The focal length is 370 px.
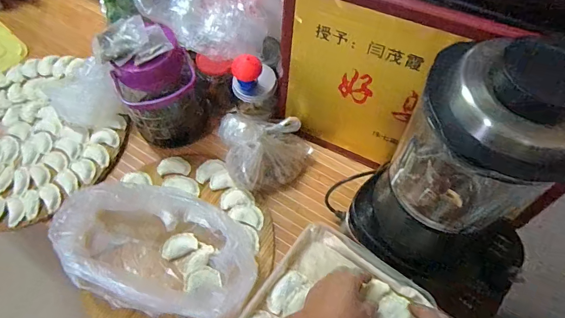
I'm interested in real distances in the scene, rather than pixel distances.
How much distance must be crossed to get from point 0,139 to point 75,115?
188 millimetres

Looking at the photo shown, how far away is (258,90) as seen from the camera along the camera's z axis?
70.8 centimetres

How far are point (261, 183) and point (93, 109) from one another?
393mm

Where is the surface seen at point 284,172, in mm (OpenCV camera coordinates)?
(2, 26, 719)

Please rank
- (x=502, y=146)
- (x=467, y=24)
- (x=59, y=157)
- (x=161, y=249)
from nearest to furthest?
(x=502, y=146) < (x=467, y=24) < (x=161, y=249) < (x=59, y=157)

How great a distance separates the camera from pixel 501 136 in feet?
1.106

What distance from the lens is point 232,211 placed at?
0.697 meters

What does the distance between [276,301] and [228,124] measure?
1.015ft

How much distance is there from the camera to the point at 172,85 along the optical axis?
68.8 centimetres

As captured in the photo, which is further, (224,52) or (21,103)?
(21,103)

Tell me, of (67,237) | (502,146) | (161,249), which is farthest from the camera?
(161,249)

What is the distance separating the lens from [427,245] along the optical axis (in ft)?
1.981

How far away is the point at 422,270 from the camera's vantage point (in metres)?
0.603

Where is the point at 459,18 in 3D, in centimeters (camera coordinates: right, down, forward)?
(24.1, -19.3, 51.7)

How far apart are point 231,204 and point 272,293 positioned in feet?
0.653

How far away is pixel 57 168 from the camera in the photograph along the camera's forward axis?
74.7 centimetres

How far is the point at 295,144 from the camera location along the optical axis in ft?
2.366

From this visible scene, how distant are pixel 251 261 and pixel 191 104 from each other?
33.6cm

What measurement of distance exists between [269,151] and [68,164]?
431 mm

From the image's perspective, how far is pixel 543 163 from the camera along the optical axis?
1.092ft

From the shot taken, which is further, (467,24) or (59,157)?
(59,157)

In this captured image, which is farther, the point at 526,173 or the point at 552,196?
the point at 552,196

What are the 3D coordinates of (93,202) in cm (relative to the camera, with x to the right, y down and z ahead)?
(-31.8, 7.3, 60.2)
